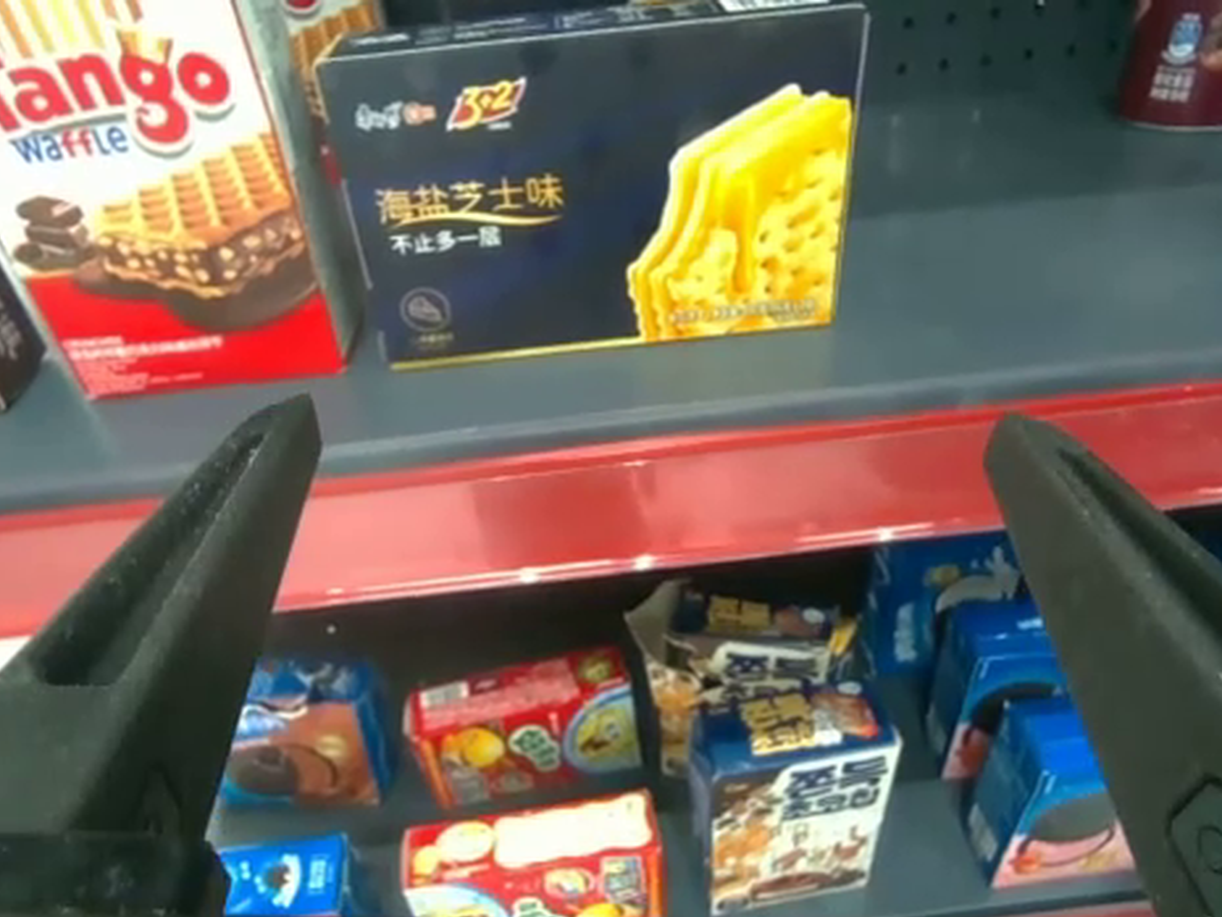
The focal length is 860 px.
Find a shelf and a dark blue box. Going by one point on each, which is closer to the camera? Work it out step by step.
Shelf: pixel (1005, 313), depth ≈ 29.6 cm
Dark blue box: pixel (597, 182), depth ≈ 26.6 cm
Comparison: 26.6 < 29.6
Closer to the camera: dark blue box
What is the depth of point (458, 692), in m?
0.583
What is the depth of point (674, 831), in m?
0.581
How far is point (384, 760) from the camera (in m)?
0.611
